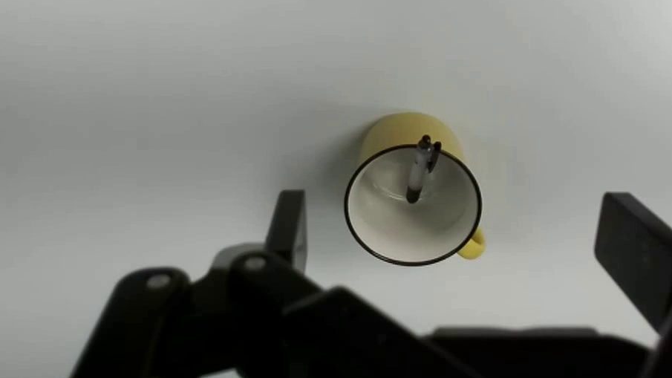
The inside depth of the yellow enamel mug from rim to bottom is 7.9 cm.
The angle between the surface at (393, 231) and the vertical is 5°.
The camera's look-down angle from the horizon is 61°.
